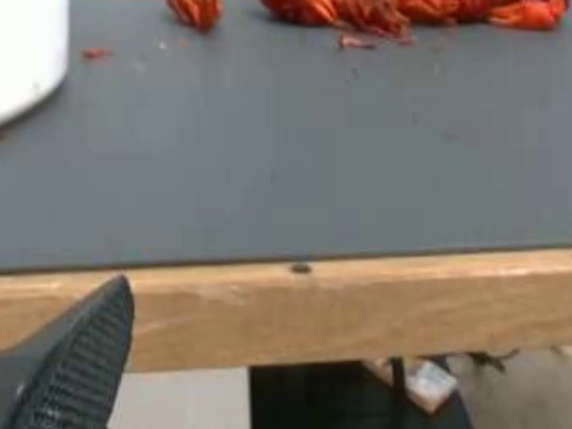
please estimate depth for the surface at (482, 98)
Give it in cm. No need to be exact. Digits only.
30
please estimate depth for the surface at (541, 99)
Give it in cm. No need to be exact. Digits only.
30
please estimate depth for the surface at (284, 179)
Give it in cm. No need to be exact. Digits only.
22
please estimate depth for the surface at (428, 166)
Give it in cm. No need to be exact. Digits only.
23
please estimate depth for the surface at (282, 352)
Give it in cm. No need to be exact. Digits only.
18
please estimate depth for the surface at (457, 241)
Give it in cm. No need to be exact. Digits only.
19
